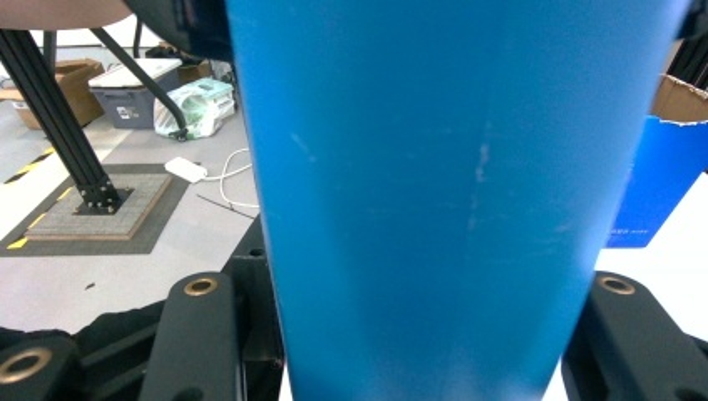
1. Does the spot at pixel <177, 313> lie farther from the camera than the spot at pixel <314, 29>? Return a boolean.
true
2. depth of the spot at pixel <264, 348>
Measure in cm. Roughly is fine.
approx. 8 centimetres
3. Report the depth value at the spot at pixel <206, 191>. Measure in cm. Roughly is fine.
approx. 162 centimetres
